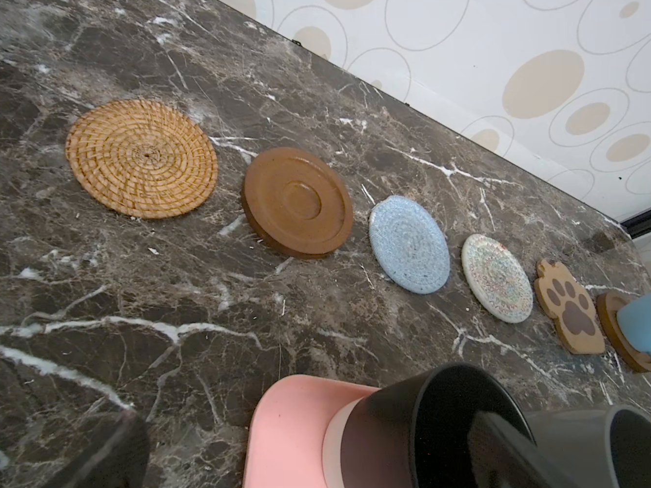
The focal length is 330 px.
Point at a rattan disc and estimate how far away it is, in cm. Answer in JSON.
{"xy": [140, 155], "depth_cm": 25.7}
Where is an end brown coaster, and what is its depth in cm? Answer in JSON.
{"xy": [611, 302], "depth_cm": 48.4}
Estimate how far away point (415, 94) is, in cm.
51.9
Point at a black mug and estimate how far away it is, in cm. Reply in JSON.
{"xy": [397, 454], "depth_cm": 14.9}
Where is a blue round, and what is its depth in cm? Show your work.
Location: (406, 237)
Edges: (381, 201), (437, 289)
Size in the image = √((437 - 381)² + (289 - 201)²) = 104 px
Actual size ≈ 10.4 cm
Depth = focal length × actual size / size in the image = 330 × 10.4 / 104 = 33.0 cm
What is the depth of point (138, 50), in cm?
30.8
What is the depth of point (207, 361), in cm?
22.0
